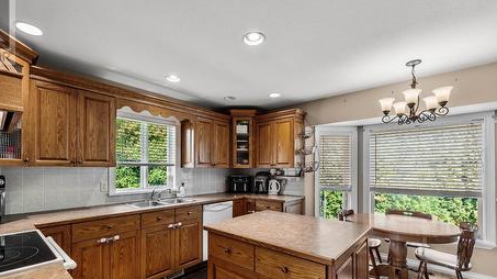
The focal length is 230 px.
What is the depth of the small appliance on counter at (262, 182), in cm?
419.1
